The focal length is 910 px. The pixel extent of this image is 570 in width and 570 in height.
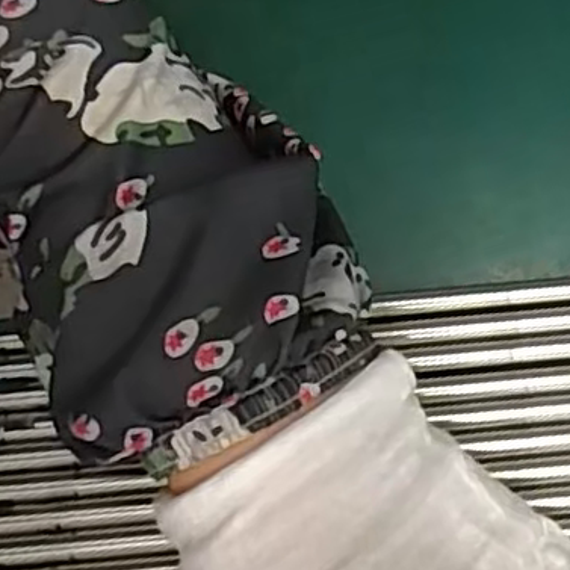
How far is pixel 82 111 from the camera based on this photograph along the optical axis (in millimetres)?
233

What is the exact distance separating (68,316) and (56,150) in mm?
42

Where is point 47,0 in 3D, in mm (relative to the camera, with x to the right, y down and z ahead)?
(-60, -74, 238)

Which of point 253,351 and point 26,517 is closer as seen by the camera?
point 253,351

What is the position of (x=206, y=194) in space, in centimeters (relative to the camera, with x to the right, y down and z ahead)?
(-1.8, -2.2, 21.9)

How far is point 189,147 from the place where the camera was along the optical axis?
238 millimetres

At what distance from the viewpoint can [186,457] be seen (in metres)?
0.21

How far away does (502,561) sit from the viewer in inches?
8.64

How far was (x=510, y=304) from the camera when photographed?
26.1 cm

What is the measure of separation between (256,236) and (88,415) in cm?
5.3

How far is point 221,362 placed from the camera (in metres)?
0.20

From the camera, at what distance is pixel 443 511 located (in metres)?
0.22

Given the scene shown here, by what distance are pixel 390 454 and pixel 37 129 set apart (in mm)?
118

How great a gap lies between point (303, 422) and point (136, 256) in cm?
5.4

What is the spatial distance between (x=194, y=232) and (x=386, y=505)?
7.7cm

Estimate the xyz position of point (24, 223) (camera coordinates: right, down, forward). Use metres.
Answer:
(-0.062, -0.016, 0.234)

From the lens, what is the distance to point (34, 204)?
23.1cm

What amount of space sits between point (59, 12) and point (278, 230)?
0.272 ft

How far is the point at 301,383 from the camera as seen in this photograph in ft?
0.70
